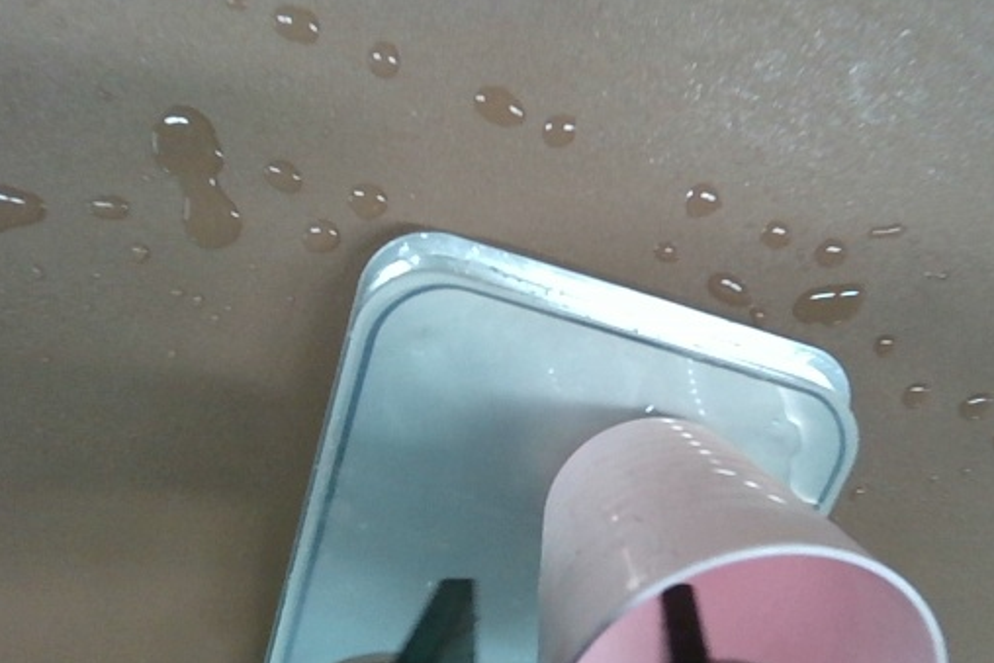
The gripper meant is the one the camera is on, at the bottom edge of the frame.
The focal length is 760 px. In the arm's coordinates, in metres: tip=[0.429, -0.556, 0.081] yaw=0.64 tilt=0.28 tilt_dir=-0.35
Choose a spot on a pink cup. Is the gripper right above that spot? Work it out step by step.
Pink cup: pixel (656, 505)
Where the gripper would land: (565, 652)
Offset right in the picture ≈ 0.018 m
Offset up in the picture ≈ 0.038 m
Picture right, in the arm's axes = (cos(yaw), sin(yaw)) = (cos(0.64), sin(0.64)) = (0.802, 0.597)
Picture up, in the arm's axes = (-sin(yaw), cos(yaw)) = (-0.597, 0.802)
Move = offset right × picture right + offset up × picture up = 0.018 × (0.802, 0.597) + 0.038 × (-0.597, 0.802) = (-0.008, 0.041) m
Goal = tip + move = (0.429, -0.556) + (-0.008, 0.041) = (0.421, -0.515) m
Length of the move = √((-0.008)² + 0.041²) = 0.042 m
Lined up (within 0.02 m)? 0.042 ≥ 0.02, so no
